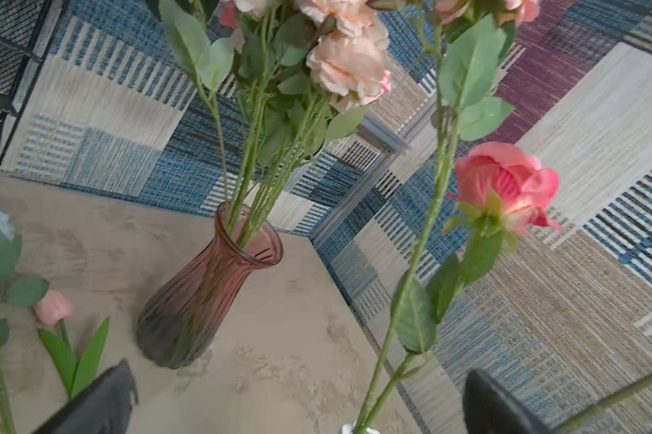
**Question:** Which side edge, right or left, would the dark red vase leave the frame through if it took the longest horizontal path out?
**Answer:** right

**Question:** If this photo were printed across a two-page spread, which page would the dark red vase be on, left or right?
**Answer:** left

